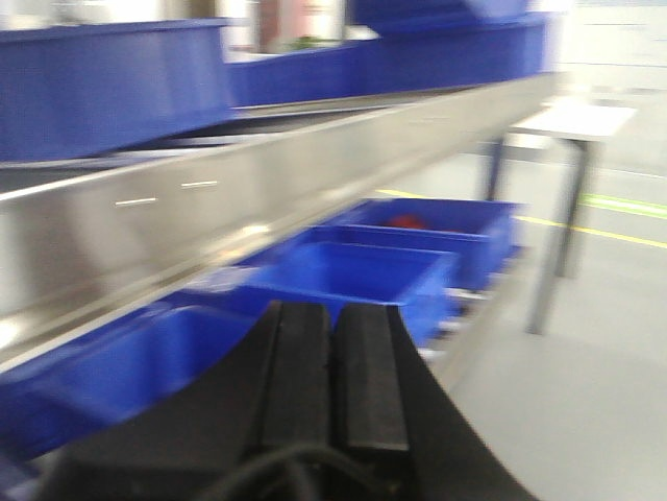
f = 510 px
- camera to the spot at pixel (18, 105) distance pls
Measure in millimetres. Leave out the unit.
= 681
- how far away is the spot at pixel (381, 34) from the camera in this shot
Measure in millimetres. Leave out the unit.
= 1649
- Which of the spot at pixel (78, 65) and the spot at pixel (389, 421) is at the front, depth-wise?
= spot at pixel (389, 421)
